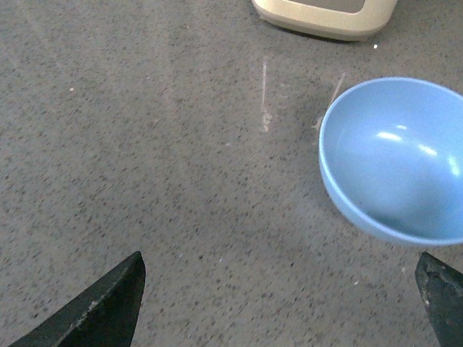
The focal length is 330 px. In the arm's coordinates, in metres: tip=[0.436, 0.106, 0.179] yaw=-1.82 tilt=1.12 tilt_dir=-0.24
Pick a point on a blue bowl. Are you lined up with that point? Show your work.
Blue bowl: pixel (414, 158)
Where the gripper would land if lowered vertically: (255, 342)
Offset right in the image ≈ 0.135 m
Offset up in the image ≈ 0.144 m
Image right, in the arm's axes = (cos(yaw), sin(yaw)) = (cos(-1.82), sin(-1.82)) = (-0.247, -0.969)
Image up, in the arm's axes = (-sin(yaw), cos(yaw)) = (0.969, -0.247)
Move = offset right × image right + offset up × image up = 0.135 × (-0.247, -0.969) + 0.144 × (0.969, -0.247) = (0.106, -0.166) m
Target = tip + move = (0.436, 0.106) + (0.106, -0.166) = (0.542, -0.060) m
Distance to move = √(0.106² + (-0.166)²) = 0.197 m
Lined up (within 0.02 m)? 0.197 ≥ 0.02, so no
